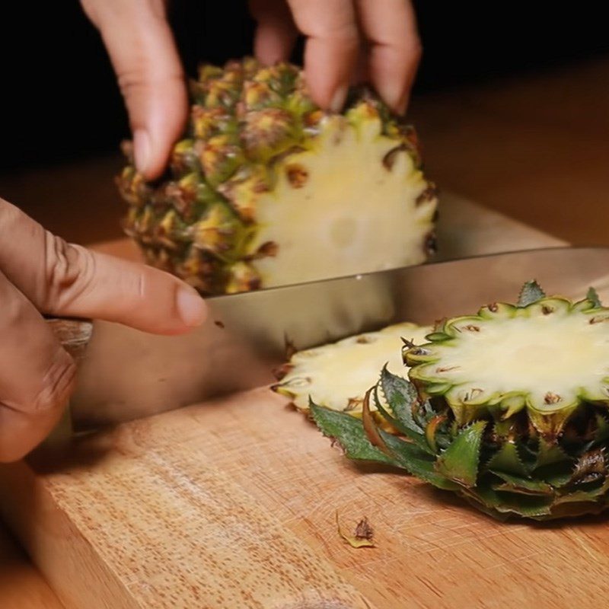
Operator: I'm curious how long the pineapple at column 282, row 186 is.
Robot: 13.5 cm
Operator: Estimate the pineapple at column 282, row 186's real width, not how big it looks in the image.
Robot: 9.4 cm
Operator: What is the depth value of the pineapple at column 282, row 186?
Robot: 76.3 cm
